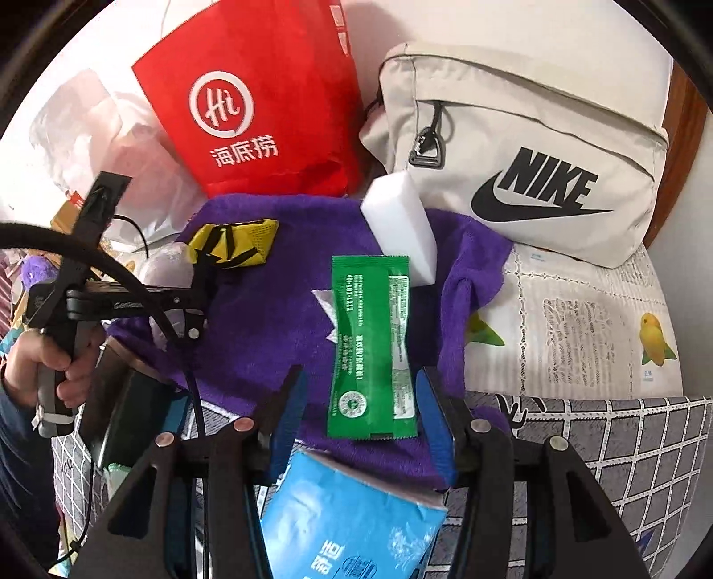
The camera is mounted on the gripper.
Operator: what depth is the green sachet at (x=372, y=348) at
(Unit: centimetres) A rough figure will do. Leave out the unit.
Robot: 18
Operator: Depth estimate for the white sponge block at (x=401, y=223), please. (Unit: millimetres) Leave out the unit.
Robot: 176
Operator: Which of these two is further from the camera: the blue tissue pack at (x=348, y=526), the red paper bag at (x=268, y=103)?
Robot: red paper bag
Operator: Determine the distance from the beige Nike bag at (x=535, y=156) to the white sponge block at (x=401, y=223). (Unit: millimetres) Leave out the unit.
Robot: 135
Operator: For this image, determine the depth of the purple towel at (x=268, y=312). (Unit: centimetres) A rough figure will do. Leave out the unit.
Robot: 24
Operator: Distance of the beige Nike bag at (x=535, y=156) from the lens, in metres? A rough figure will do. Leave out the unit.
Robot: 0.17
